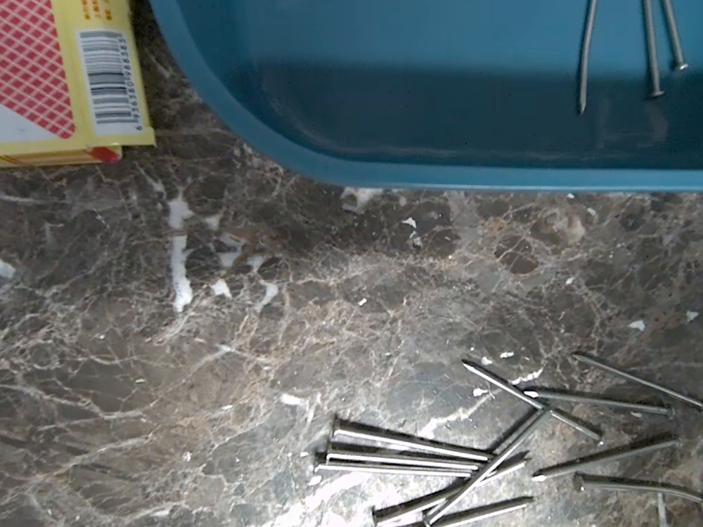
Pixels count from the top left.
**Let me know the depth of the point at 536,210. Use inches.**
It's roughly 7.6 in from the lens.

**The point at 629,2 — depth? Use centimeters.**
Roughly 18.7 cm.

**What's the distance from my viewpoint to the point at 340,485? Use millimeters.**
It's roughly 194 mm from the lens.

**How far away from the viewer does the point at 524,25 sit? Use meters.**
Around 0.186 m.

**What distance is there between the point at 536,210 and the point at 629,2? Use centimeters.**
It comes to 8.9 cm.

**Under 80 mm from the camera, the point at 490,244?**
Nope.

